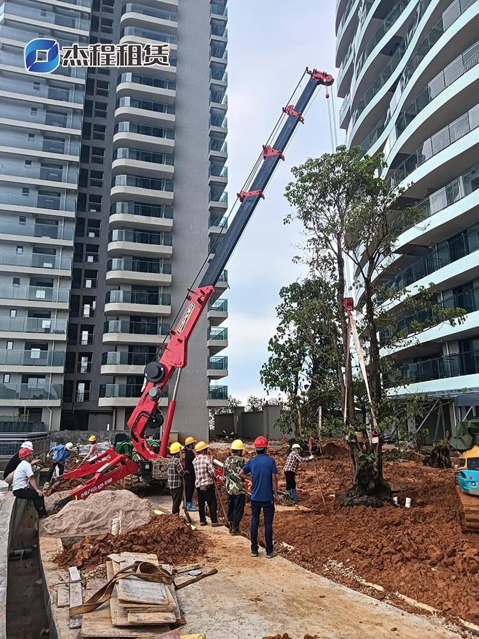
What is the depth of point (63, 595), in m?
6.033
